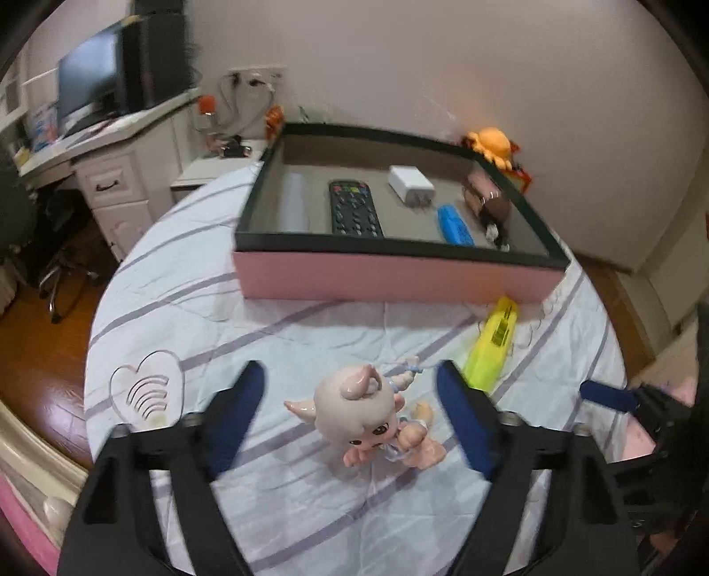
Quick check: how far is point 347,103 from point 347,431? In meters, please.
approx 1.155 meters
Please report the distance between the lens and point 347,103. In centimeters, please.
Looks like 91.4 centimeters.
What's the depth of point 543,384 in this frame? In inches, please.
Its depth is about 6.7 inches.
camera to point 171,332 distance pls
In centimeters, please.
Its depth is about 16.1 centimeters.
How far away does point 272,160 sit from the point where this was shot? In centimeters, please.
About 24.7 centimeters from the camera.
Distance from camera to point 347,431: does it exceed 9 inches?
no
